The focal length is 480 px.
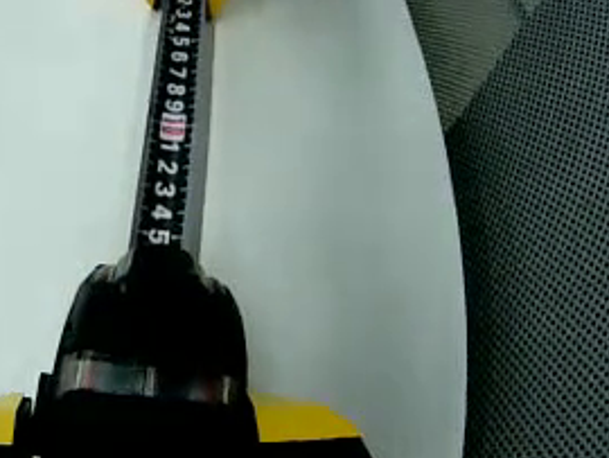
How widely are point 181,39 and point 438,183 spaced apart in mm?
150

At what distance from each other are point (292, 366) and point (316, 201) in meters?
0.073

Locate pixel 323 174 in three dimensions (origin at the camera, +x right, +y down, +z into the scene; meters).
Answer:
(0.009, -0.025, 0.222)

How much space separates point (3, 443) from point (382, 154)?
8.04 inches

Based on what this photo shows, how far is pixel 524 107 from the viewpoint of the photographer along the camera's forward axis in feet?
0.811

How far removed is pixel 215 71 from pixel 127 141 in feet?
0.197

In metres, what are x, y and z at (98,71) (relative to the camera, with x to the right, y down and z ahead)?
(-0.099, -0.077, 0.210)

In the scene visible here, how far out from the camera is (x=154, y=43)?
8.82 inches

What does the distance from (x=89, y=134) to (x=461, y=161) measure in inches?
8.29

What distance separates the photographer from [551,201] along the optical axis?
0.224m

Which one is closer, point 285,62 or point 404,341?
point 404,341

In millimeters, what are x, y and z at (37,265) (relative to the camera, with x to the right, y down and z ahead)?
(-105, 17, 170)

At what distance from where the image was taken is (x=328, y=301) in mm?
201

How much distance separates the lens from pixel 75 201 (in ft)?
0.602

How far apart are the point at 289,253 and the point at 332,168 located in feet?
0.158

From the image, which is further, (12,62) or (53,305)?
(12,62)

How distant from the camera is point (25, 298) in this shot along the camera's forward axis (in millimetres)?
164

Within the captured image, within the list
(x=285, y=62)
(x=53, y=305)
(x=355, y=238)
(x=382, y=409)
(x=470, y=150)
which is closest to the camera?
(x=53, y=305)

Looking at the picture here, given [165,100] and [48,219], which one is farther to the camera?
[165,100]

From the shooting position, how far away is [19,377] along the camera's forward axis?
0.502 feet

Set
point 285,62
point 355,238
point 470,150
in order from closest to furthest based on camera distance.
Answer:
point 355,238, point 285,62, point 470,150

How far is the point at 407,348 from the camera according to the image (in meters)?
0.203

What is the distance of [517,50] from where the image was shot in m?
0.255
